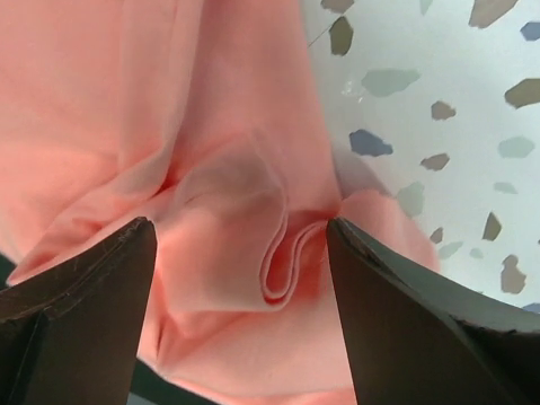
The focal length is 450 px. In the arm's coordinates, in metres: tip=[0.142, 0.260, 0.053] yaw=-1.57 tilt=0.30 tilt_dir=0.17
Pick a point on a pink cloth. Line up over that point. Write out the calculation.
Pink cloth: pixel (93, 65)
Spot straight below the gripper: (242, 194)
Error right in the picture ≈ -0.053 m
Error up in the picture ≈ 0.043 m
Picture right, in the arm's axes = (cos(yaw), sin(yaw)) = (cos(-1.57), sin(-1.57)) = (0.001, -1.000)
Picture up, in the arm's axes = (-sin(yaw), cos(yaw)) = (1.000, 0.001)
Move = error right · picture right + error up · picture up = -0.053 · (0.001, -1.000) + 0.043 · (1.000, 0.001) = (0.043, 0.053) m
Goal = tip + move = (0.142, 0.260) + (0.043, 0.053) = (0.185, 0.313) m
Distance to move = √(0.043² + 0.053²) = 0.068 m
Lined up before the move (within 0.02 m)? 0.068 ≥ 0.02, so no
